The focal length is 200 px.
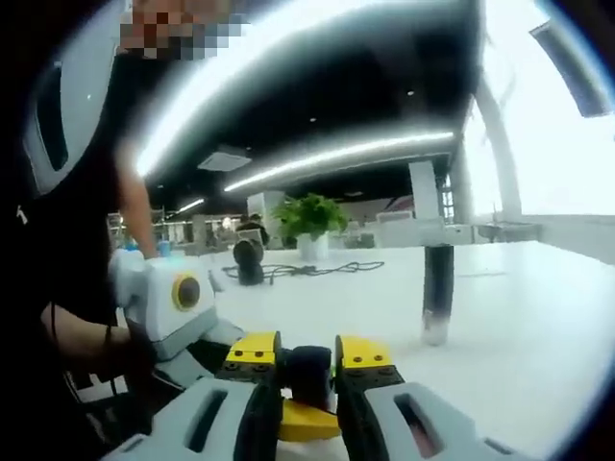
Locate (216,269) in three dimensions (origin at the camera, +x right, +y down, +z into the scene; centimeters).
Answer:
(-45.4, 14.9, 84.5)

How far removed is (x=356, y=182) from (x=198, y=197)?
159.48 inches

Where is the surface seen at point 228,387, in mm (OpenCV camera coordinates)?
(-29, 51, 50)

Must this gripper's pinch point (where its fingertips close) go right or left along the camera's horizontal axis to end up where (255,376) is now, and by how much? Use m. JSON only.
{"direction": "left", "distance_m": 0.034}

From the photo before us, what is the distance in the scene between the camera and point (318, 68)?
1685mm

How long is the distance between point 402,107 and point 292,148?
2.110 meters

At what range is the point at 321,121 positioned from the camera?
9.156 ft

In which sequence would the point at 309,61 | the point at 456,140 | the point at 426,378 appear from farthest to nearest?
the point at 456,140
the point at 309,61
the point at 426,378

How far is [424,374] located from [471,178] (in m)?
3.989

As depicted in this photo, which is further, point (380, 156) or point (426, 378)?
point (380, 156)

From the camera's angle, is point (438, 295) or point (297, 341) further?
point (297, 341)

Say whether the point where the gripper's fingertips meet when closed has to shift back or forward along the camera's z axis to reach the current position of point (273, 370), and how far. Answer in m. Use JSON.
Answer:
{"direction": "back", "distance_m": 0.062}

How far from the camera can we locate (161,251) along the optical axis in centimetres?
103.3

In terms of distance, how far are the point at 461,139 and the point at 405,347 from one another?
428.4 cm

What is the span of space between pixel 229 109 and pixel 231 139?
799mm

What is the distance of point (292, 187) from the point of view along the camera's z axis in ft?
16.967

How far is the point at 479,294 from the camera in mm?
290

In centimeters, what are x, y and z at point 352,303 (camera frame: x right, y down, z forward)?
(7.1, 13.0, 38.1)

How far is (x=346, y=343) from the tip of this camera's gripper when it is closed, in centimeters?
4.0

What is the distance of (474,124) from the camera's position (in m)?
2.039

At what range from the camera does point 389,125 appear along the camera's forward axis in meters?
2.901

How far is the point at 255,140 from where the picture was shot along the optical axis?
10.222 feet

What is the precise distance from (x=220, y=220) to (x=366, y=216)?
362.4 centimetres

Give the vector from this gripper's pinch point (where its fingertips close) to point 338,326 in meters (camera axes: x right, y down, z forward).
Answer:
(0.024, 0.084, 0.167)

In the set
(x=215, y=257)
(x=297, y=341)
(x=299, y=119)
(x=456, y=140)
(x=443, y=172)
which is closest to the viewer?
(x=297, y=341)

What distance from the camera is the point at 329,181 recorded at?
16.538 feet

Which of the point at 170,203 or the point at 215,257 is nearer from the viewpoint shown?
the point at 215,257
